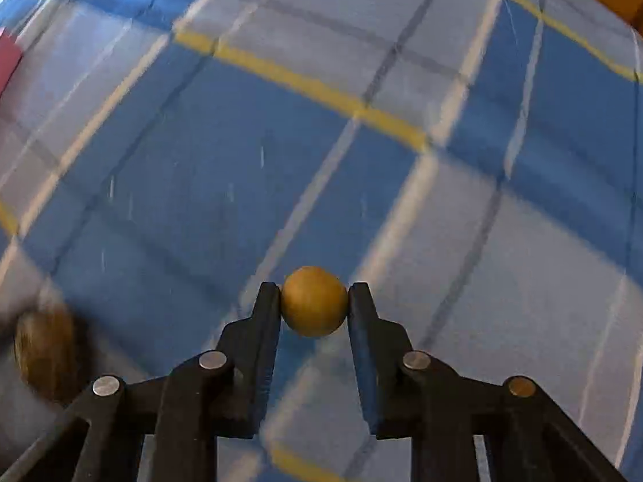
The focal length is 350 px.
far object the small yellow-brown ball located at (314, 300) vs the cloth located at (436, 85) ... The cloth.
estimated depth of the dark fruit located at (45, 355) ... 11.0cm.
width across the small yellow-brown ball located at (314, 300) ... 2.2cm.
